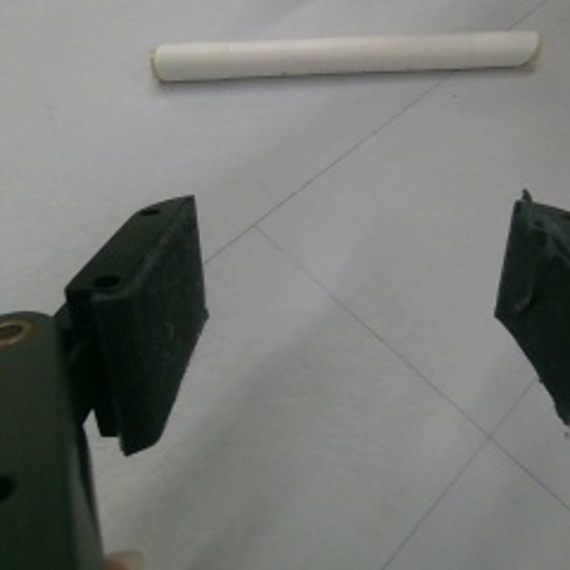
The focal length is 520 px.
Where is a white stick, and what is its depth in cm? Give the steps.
Position in the image: (345, 55)
Edge pixels: (150, 64), (537, 48)
Size in pixels = sqrt((537 - 150)**2 + (64 - 48)**2) = 387 px
True size ~ 14.3 cm
Depth = focal length * true size / size in pixels = 520 * 14.3 / 387 = 19.2 cm
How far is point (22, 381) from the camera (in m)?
0.067
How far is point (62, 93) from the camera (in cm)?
18.6
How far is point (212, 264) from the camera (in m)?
0.156
